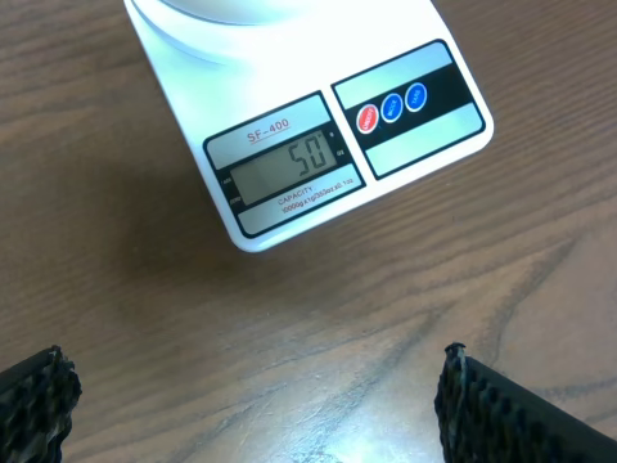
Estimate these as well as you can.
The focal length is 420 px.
Do the fingers need to come up or go down in the wrist cam's view to aim at the scale at x=321, y=90?
up
What vertical jog, in the gripper's own frame, puts the fingertips in line with the display at x=301, y=158?
1.2 cm up
